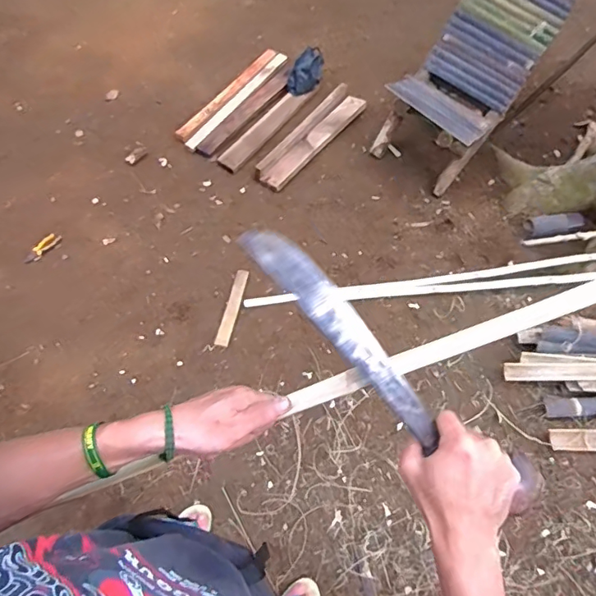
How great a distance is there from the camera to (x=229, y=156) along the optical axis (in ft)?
7.109

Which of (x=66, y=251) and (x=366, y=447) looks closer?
(x=366, y=447)

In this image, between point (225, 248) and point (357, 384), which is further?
point (225, 248)

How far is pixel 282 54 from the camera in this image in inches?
98.56

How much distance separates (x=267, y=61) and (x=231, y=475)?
201.4cm

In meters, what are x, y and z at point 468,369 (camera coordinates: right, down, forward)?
(0.600, 0.250, 1.710)

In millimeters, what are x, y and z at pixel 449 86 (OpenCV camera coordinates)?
(649, -906, 2080)

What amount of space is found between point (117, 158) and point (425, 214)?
137.1 cm

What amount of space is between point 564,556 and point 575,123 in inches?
80.42

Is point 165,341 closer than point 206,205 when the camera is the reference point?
Yes

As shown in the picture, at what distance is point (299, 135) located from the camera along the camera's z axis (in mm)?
2221

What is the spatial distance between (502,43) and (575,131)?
2.522 feet

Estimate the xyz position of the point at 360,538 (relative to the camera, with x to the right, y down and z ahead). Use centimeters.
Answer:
(18.2, 69.8, 140.6)

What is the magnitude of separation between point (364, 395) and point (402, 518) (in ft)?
1.306

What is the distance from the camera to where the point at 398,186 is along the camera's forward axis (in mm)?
2190

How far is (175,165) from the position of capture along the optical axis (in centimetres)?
214.8

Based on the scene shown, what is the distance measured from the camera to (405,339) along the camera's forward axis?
1.781m

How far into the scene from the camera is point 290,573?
1350mm

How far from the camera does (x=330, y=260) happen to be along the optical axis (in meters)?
1.922

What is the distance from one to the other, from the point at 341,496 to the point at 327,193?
123.8 cm

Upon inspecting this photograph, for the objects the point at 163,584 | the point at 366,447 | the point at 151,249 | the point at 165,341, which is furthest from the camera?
the point at 151,249

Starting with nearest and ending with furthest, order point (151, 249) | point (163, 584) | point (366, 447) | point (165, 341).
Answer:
point (163, 584), point (366, 447), point (165, 341), point (151, 249)

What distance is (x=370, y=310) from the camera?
180.3 centimetres
